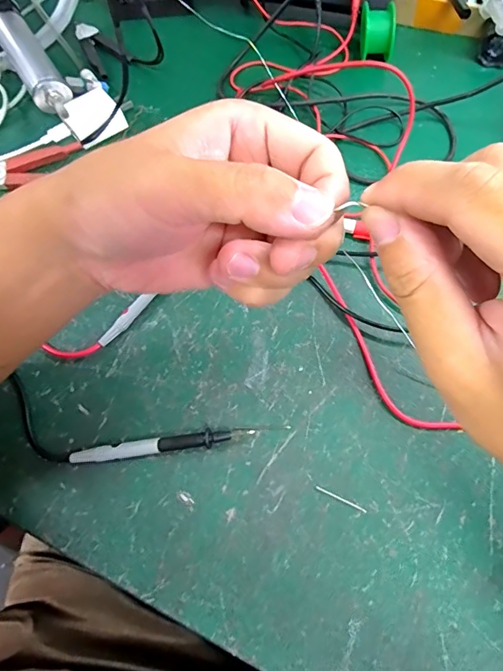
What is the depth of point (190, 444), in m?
0.28
